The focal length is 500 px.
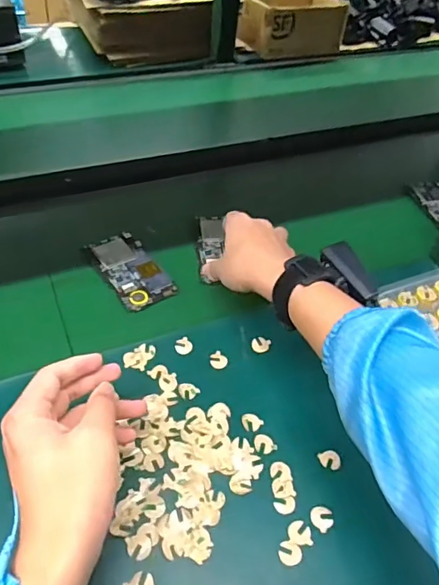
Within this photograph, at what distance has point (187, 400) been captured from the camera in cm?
47.2

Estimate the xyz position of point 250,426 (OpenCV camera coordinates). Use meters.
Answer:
(0.028, 0.124, 0.459)

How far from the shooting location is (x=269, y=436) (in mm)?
453

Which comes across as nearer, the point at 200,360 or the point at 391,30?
the point at 200,360

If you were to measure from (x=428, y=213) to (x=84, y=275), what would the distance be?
0.50 metres

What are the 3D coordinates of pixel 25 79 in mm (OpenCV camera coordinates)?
(-391, -429, 992)

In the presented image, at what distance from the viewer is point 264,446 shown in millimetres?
446

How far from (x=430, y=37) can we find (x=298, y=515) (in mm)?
1280

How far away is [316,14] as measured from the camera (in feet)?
3.43

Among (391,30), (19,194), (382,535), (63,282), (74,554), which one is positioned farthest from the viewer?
(391,30)

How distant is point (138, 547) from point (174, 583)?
37mm

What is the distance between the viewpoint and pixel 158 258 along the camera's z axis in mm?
666

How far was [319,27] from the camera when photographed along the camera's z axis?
107.2 centimetres

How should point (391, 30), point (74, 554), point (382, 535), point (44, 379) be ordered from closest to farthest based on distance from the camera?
point (74, 554), point (44, 379), point (382, 535), point (391, 30)

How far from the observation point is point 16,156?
1.14 metres

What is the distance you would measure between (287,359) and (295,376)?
2.1cm

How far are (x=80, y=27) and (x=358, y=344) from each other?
3.603 ft

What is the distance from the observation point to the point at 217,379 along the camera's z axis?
490 millimetres

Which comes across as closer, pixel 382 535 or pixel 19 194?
pixel 382 535

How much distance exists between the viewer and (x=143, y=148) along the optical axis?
116.4cm

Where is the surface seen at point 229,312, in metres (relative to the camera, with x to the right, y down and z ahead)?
(0.011, 0.023, 0.553)

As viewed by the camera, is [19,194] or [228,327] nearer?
[228,327]

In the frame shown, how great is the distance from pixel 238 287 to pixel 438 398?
0.744ft
